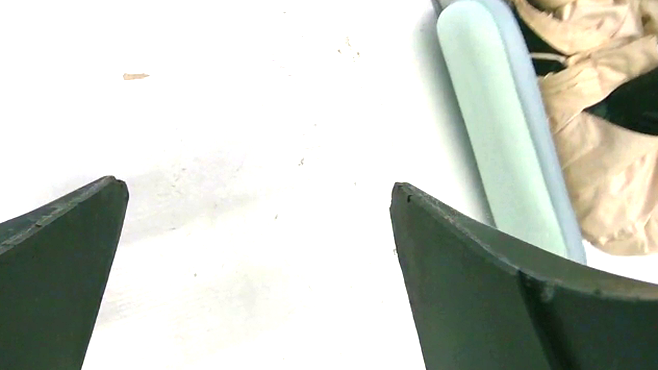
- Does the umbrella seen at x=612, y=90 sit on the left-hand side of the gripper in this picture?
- no
